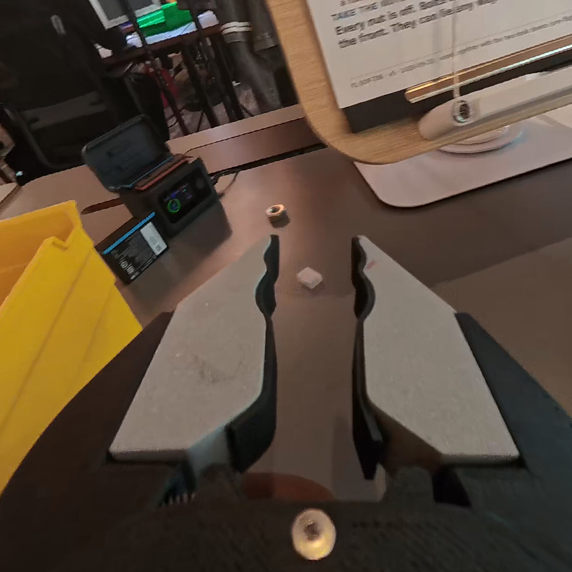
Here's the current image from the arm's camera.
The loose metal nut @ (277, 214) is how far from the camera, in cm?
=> Close to 33 cm.
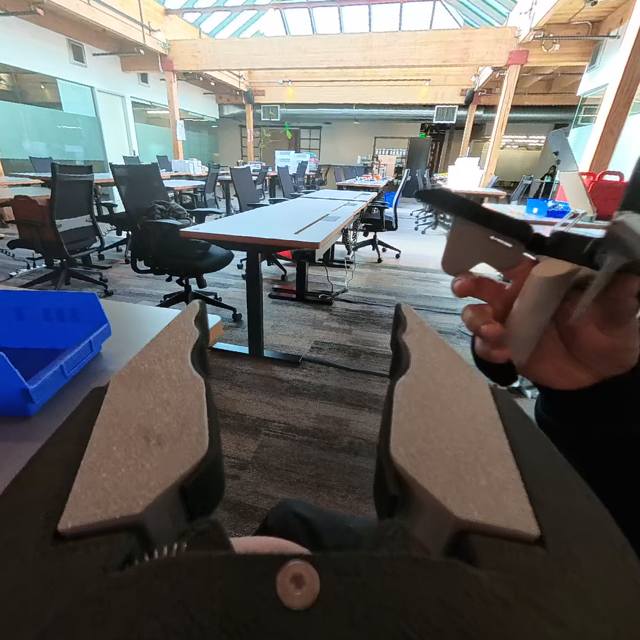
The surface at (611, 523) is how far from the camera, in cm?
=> Close to 6 cm.
